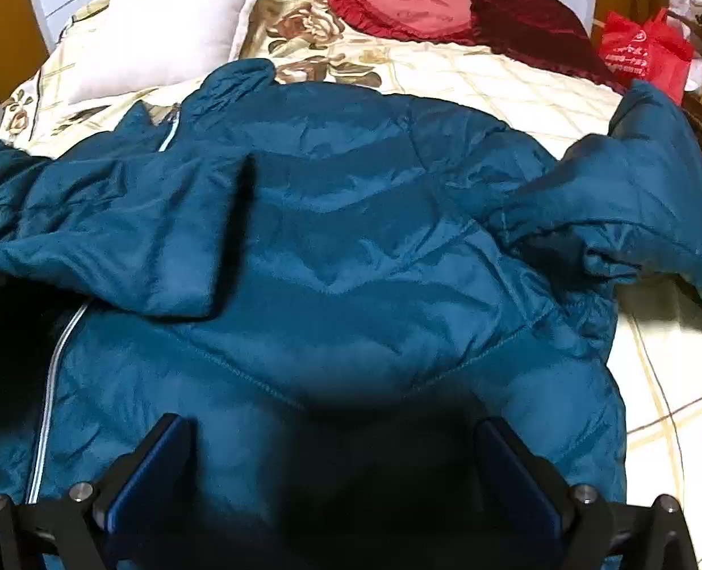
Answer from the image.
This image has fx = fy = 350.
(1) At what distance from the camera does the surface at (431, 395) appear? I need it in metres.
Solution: It's 0.115 metres away.
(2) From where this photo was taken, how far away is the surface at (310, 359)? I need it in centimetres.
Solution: About 12.6 centimetres from the camera.
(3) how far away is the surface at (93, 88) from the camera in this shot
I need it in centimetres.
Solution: Somewhere near 47.1 centimetres.
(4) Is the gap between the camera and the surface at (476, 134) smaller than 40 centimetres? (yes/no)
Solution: yes
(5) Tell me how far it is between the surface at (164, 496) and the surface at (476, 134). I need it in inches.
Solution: Around 10.1 inches, point to point.
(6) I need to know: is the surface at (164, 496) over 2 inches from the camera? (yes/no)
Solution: yes
